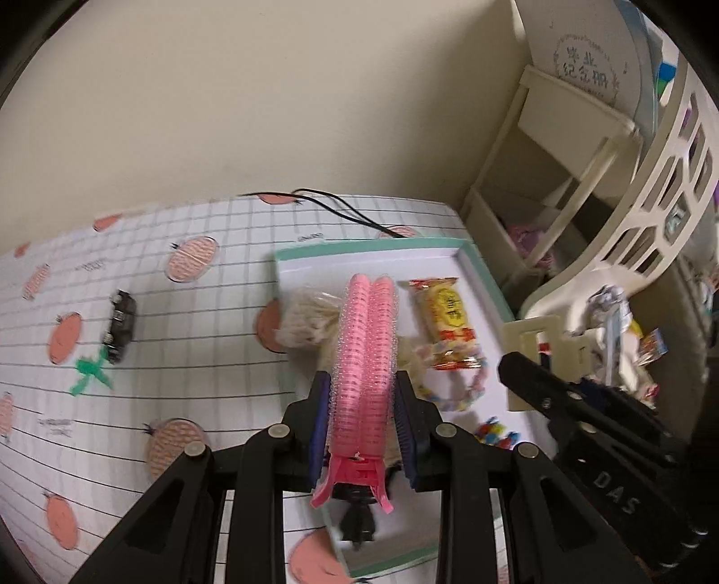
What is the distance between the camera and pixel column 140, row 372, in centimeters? Maybe 19.4 centimeters.
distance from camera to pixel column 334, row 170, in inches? That's 16.1 inches.
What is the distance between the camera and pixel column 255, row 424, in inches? It's 7.8 inches away.
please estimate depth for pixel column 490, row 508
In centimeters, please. It's 4.7 centimeters away.
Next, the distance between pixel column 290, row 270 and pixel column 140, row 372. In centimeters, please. ~18.5 centimeters
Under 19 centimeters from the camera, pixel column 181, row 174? no
